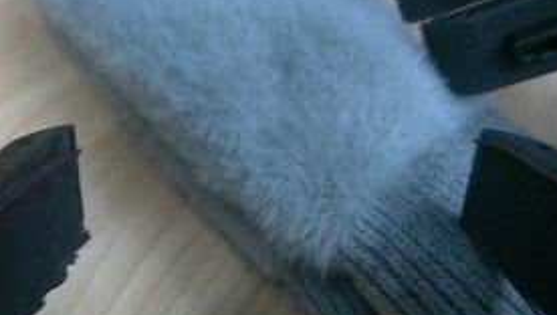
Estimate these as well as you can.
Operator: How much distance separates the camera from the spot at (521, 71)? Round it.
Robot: 12 centimetres.
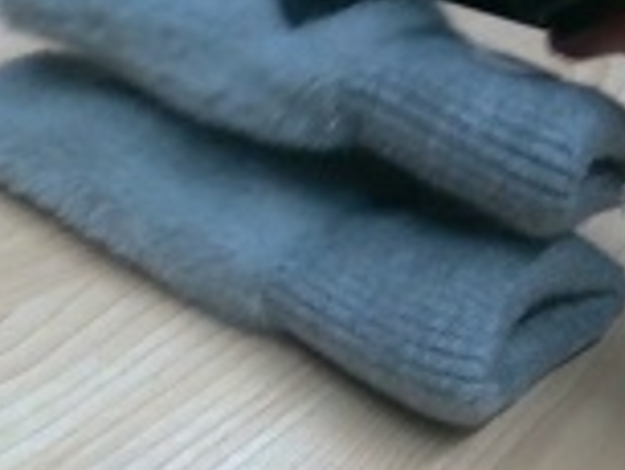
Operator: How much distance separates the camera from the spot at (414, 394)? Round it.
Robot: 20 centimetres.
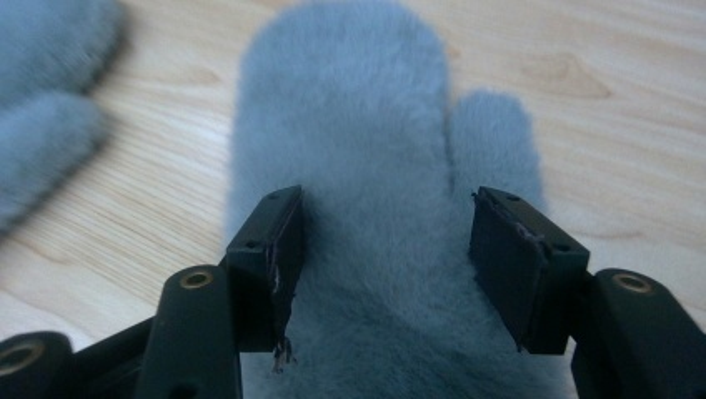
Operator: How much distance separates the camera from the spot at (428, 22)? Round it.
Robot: 18 centimetres.
